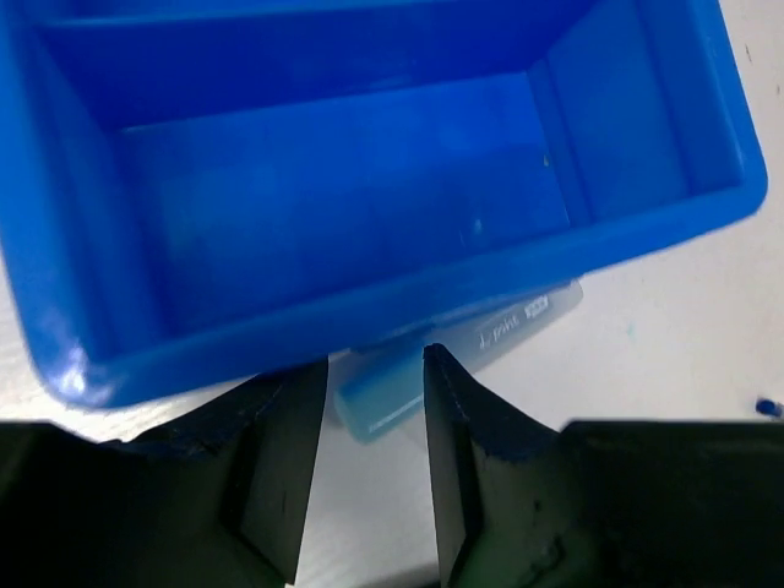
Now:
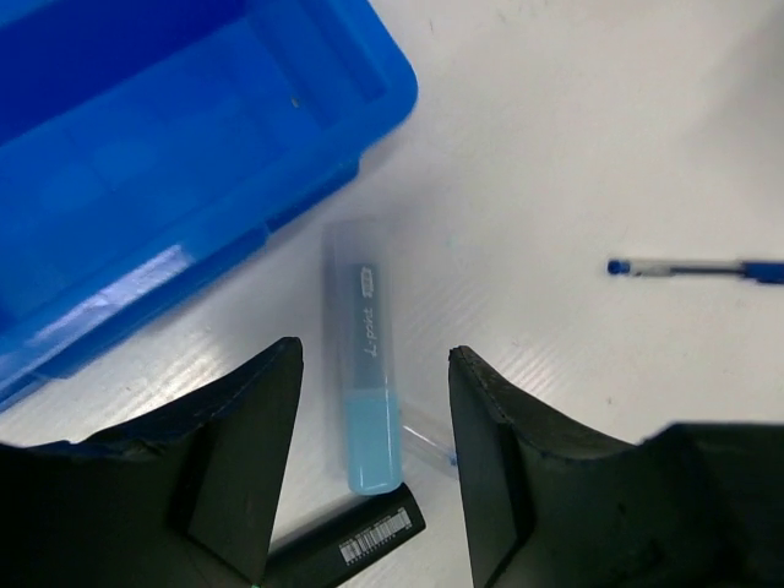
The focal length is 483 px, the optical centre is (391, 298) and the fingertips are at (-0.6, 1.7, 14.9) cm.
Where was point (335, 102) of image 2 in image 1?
[616, 180]
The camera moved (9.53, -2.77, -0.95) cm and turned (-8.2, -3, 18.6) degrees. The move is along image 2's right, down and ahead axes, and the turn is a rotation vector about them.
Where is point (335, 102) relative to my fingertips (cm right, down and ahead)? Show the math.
In image 1: (616, 180)
Lens distortion: small
Corrected for the turn = (616, 180) rotated by (8.2, 3, -18.6) degrees = (596, 24)
Shift in x = 596 - 335 = 261 px
Pixels from centre = 596 - 391 = 205 px
Depth = (focal length × move right - pixels from centre × move ahead) / shift = (483 × 9.53 - 205 × (-0.95)) / 261 = (4602.99 - (-194.75)) / 261 = 4797.74 / 261 = 18.4 cm
Right of the camera = (x - centre x) × depth / focal length = (335 - 391) × 18.4 / 483 = -2.1 cm
Down from the camera = (y - centre y) × depth / focal length = (102 - 298) × 18.4 / 483 = -7.5 cm
From the fingertips = (right, down, depth) - fingertips = (-2.1, -7.5, 18.4) - (-0.6, 1.7, 14.9) = (-1.5, -9.2, 3.5) cm
Between the fingers? no
